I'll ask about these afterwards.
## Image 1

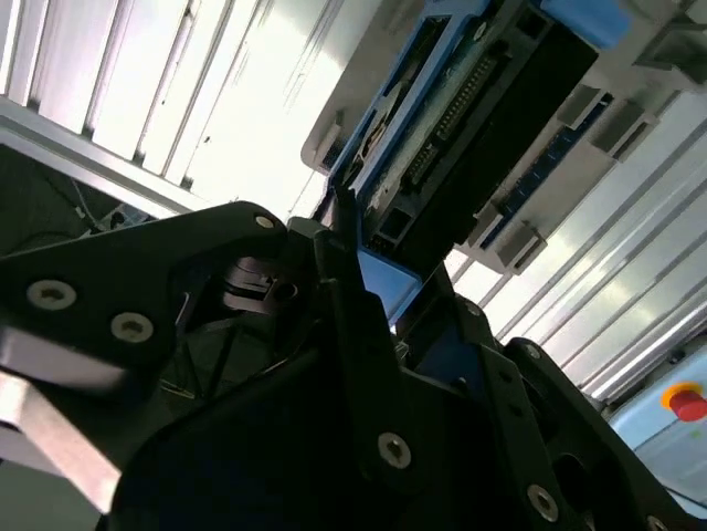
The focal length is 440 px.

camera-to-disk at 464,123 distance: 0.105 m
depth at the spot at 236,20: 0.294 m
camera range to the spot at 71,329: 0.060 m
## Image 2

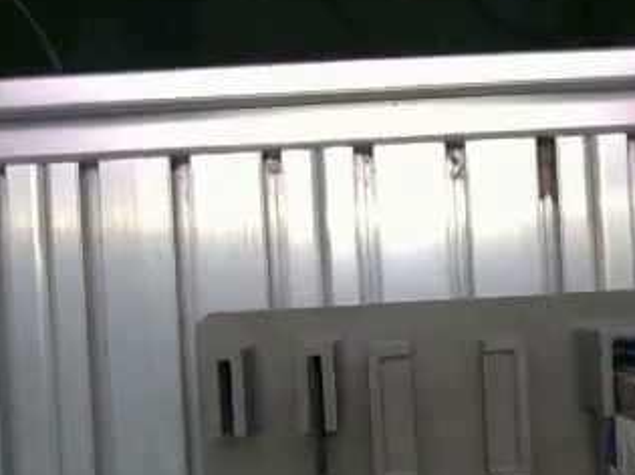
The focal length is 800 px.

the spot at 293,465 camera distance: 0.334 m
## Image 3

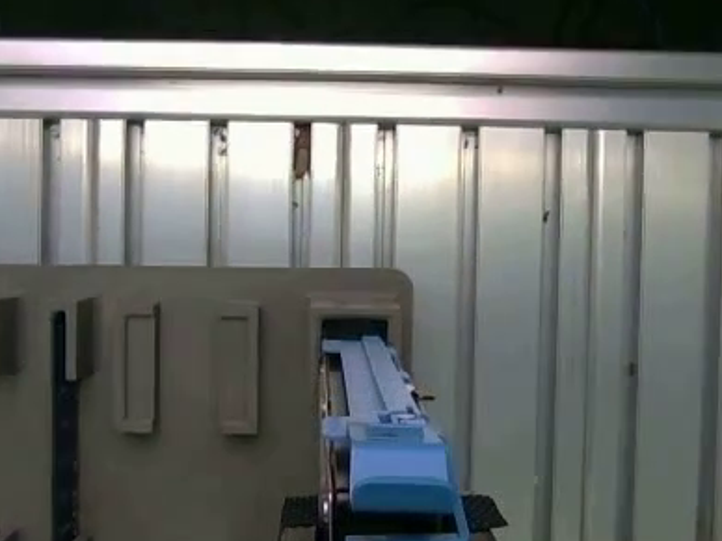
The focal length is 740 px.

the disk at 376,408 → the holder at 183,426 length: 0.196 m
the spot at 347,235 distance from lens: 0.353 m
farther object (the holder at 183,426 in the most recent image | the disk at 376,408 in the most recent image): the holder
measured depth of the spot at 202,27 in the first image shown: 0.296 m
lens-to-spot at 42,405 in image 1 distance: 0.060 m
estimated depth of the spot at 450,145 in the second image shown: 0.354 m
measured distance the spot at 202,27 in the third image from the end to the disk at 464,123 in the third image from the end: 0.263 m
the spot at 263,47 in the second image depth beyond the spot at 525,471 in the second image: 0.900 m
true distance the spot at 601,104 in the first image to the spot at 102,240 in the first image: 0.317 m
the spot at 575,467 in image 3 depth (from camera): 0.362 m
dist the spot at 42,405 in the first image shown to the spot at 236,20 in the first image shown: 0.299 m
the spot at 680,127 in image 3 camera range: 0.355 m
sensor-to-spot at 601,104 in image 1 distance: 0.291 m
